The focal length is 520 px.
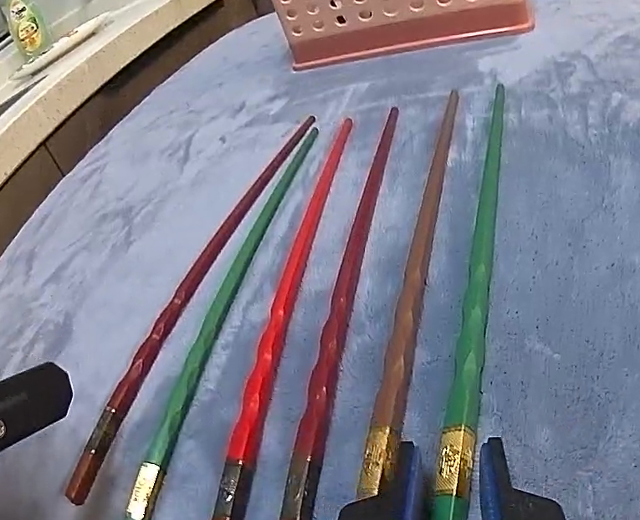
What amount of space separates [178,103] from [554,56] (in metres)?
0.32

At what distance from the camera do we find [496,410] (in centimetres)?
12.9

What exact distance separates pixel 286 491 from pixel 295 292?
0.08 meters

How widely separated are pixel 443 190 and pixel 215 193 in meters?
0.13

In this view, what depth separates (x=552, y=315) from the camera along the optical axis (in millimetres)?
144

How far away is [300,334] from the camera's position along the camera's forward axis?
179 mm

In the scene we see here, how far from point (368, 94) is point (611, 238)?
0.625ft

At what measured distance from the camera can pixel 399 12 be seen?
33.3 cm

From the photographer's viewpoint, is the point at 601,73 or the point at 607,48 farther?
the point at 607,48

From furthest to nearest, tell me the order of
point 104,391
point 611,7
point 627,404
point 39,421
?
1. point 611,7
2. point 104,391
3. point 39,421
4. point 627,404

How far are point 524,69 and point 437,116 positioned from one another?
0.07 meters

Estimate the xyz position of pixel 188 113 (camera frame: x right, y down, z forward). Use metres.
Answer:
(-0.114, -0.123, 0.415)

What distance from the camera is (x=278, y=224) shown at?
236 mm

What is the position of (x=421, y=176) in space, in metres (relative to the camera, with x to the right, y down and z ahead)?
(0.043, -0.036, 0.221)

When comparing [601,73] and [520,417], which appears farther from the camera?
[601,73]

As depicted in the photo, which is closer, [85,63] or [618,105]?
[618,105]

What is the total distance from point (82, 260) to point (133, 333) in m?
0.10

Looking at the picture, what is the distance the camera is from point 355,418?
0.14m

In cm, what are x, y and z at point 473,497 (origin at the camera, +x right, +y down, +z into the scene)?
(3.6, 5.8, 11.4)

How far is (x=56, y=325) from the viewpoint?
25.8 centimetres

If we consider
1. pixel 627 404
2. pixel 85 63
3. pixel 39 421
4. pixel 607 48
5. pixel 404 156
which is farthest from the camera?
pixel 85 63

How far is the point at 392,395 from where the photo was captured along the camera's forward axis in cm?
14.2

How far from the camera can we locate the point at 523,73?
0.27 meters
